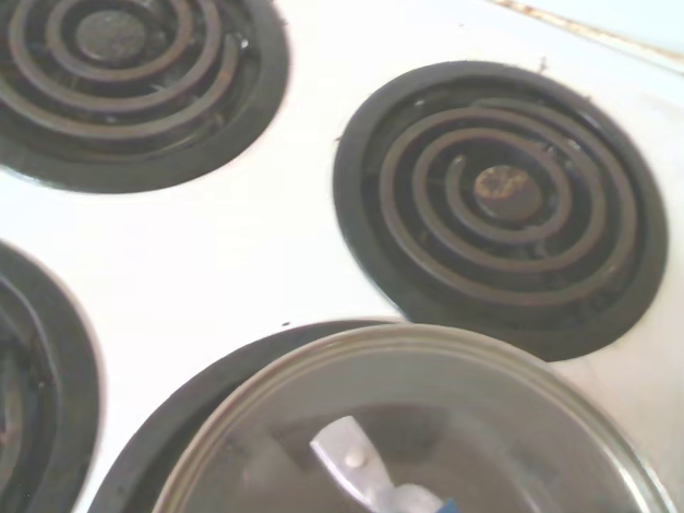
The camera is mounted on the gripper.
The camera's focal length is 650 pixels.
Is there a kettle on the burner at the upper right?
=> No, that burner has nothing on it.
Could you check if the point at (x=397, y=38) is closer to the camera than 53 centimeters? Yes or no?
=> yes
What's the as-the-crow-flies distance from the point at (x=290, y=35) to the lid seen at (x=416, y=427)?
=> approx. 24.1 centimeters
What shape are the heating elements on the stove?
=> Flat, round spirals
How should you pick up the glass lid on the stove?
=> Grip it firmly by its handle and lift it slowly, keeping it level so the glass doesn't knock against anything.
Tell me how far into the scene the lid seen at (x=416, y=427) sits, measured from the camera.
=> approx. 25.6 centimeters
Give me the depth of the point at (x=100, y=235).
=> approx. 32.2 centimeters
